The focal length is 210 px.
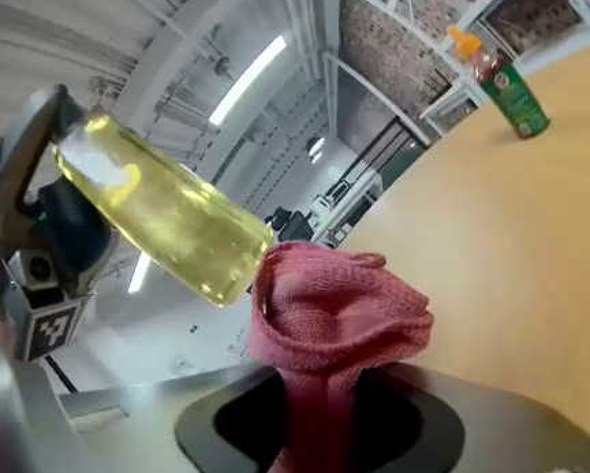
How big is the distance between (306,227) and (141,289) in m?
3.965

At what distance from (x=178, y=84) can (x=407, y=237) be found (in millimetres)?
2786

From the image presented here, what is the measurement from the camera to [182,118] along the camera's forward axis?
2393mm

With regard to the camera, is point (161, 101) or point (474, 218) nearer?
point (474, 218)

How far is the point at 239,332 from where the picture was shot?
4643 mm

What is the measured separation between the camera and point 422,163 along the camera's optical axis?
20.64 inches

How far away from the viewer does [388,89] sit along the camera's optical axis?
103.11 inches

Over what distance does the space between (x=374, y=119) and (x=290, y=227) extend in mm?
3243

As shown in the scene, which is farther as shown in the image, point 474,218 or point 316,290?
point 474,218

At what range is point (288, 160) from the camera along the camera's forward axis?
500.4 cm

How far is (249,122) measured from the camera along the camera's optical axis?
3120 millimetres

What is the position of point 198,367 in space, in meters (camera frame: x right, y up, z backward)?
(-1.890, -2.400, -3.366)

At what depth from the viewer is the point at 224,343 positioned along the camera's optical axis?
4150 millimetres

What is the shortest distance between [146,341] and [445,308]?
4516 millimetres

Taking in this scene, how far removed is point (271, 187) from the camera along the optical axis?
5254 millimetres

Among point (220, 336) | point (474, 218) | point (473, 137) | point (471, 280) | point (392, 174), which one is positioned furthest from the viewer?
point (220, 336)

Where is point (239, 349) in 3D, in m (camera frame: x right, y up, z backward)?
(-1.300, -2.493, -4.249)
